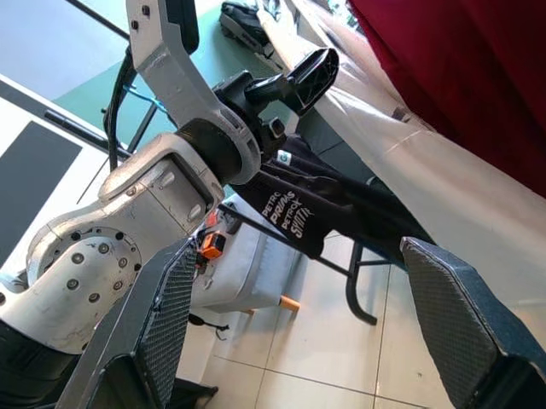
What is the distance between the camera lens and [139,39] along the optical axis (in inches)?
7.69

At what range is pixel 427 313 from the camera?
94mm

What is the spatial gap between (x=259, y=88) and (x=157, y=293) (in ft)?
0.583

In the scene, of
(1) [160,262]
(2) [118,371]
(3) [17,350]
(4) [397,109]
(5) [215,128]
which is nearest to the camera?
(2) [118,371]

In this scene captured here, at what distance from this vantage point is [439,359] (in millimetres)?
88

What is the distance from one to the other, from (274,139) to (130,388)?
195mm

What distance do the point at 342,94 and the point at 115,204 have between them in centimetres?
29.0

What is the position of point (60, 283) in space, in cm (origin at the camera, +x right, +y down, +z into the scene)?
(-10.5, 4.0, 16.8)

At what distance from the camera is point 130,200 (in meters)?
0.183

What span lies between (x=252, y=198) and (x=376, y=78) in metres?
0.340

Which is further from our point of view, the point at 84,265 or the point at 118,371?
the point at 84,265

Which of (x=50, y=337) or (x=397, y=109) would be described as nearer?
(x=50, y=337)

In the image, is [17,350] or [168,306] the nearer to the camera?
[168,306]

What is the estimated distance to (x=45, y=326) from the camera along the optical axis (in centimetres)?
16.7

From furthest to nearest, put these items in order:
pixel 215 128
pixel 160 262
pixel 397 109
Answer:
pixel 397 109, pixel 215 128, pixel 160 262

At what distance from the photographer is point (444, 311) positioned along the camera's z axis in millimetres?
84

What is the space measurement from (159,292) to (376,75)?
0.408 metres

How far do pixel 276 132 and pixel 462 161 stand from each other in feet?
0.590

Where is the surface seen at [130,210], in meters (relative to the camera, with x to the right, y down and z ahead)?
(-0.077, 0.005, 0.183)

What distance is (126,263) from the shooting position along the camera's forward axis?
18.6cm

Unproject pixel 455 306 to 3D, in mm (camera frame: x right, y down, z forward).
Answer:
(42, 24, 78)

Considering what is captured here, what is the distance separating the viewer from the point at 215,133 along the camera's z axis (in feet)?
0.694

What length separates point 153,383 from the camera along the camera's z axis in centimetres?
7.1
